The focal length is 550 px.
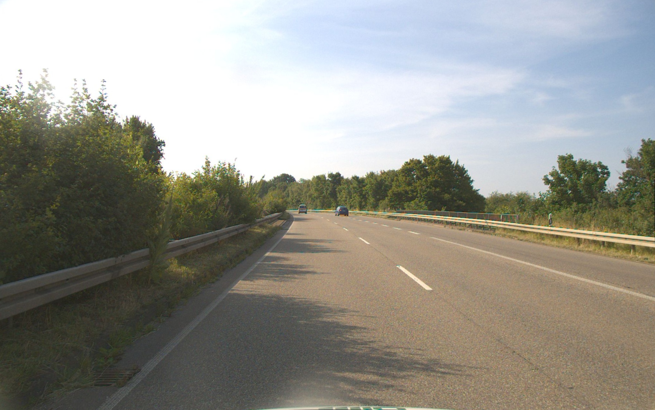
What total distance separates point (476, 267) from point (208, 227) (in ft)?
22.5

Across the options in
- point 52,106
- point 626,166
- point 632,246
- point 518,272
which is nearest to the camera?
point 52,106

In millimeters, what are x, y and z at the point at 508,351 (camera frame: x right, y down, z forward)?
(1899, 1541, 5964)

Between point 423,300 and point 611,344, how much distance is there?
129 inches

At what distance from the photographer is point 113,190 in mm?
7292

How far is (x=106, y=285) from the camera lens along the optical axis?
7508 millimetres

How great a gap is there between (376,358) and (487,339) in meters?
1.59

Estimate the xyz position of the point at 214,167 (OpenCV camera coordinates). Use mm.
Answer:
(-4482, -1212, 20767)

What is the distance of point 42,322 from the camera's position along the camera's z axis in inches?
235

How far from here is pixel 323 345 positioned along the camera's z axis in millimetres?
6099

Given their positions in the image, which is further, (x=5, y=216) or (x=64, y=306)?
(x=64, y=306)

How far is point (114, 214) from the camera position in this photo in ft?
21.7

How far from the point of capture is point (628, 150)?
3095 centimetres

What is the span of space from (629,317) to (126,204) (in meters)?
7.00

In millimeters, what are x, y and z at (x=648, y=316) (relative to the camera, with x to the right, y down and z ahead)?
(4527, 1570, 7894)

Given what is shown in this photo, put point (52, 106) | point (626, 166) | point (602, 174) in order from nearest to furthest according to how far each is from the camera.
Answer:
point (52, 106) → point (626, 166) → point (602, 174)

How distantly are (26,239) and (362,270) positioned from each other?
893cm

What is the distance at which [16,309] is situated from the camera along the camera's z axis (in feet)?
16.3

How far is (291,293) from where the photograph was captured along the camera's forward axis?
962 cm

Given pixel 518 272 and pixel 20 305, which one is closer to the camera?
pixel 20 305

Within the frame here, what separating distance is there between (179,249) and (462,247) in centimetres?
1228

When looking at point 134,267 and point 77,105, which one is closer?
point 77,105

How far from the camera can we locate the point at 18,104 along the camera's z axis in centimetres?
708
